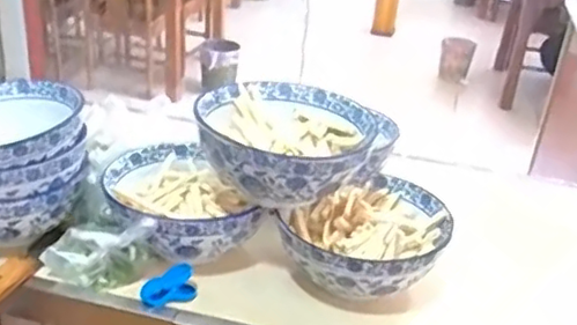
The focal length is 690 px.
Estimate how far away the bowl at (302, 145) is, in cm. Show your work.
Edges: (200, 145), (387, 145)
Real size ≈ 20.5 cm
Size in the image = 387 - 200 = 187 px
Distance from the camera = focal length · real size / size in the image = 690 · 20.5 / 187 = 75.6 cm
